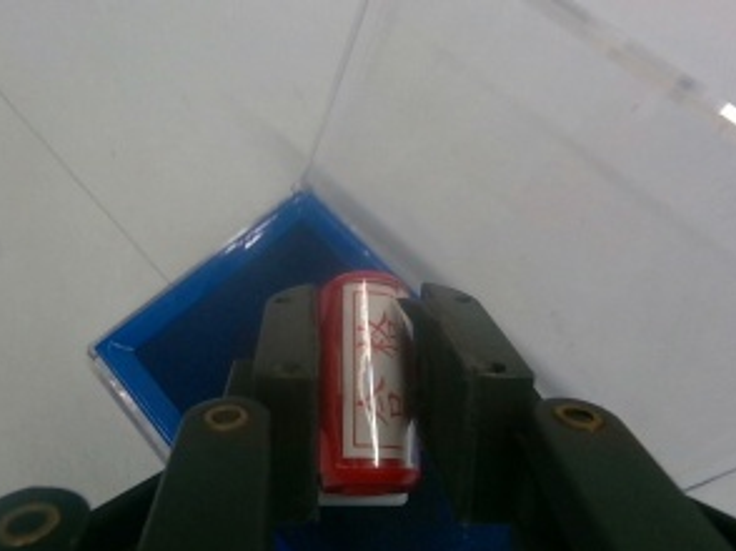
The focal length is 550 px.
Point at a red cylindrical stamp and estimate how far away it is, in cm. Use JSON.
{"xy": [369, 454], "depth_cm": 8.4}
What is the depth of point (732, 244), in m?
0.189
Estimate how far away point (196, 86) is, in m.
0.218
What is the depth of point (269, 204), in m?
0.196
